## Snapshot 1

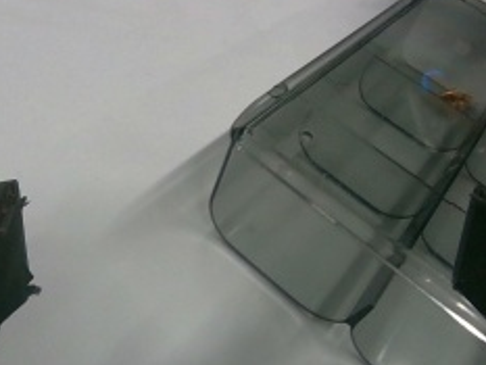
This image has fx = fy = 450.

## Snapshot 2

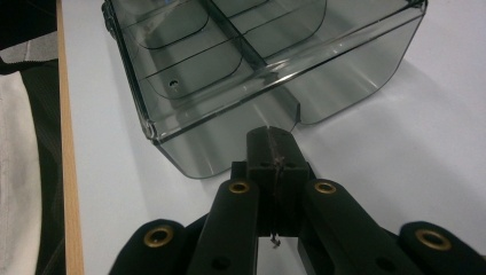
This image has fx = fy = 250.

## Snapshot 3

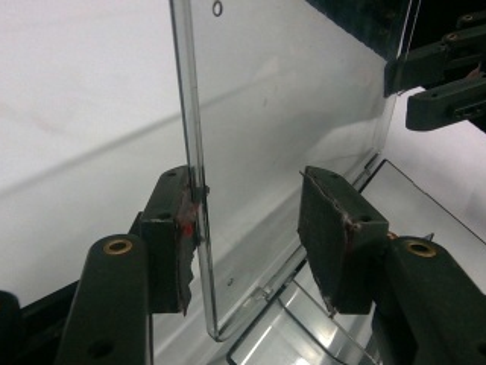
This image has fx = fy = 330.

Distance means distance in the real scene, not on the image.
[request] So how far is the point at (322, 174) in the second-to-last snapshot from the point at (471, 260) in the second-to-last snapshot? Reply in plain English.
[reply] About 7.2 cm.
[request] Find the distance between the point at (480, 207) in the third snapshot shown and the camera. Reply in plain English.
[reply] I'd estimate 33.9 cm.
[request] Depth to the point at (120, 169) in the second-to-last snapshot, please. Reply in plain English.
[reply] I'd say 14.2 cm.
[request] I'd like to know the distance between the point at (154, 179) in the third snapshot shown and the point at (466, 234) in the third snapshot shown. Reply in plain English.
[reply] About 21.3 cm.
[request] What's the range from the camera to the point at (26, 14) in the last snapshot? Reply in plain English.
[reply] Its depth is about 25.4 cm.
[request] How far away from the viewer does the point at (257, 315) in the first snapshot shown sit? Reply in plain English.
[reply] I'd say 15.1 cm.
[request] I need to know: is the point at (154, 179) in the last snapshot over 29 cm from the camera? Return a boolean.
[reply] false
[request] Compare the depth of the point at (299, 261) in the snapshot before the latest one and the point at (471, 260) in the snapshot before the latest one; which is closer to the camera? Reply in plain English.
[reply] The point at (471, 260) in the snapshot before the latest one is in front.
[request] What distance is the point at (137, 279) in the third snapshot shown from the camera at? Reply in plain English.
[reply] The point at (137, 279) in the third snapshot shown sits about 6.0 cm away.
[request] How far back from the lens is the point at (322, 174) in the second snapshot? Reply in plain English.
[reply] About 12.0 cm from the camera.
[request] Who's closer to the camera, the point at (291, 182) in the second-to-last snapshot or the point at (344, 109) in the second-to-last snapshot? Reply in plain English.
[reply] The point at (291, 182) in the second-to-last snapshot, I think.
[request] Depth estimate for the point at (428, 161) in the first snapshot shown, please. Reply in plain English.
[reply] Estimated at 22.5 cm.
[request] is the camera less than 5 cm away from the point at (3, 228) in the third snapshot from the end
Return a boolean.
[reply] false
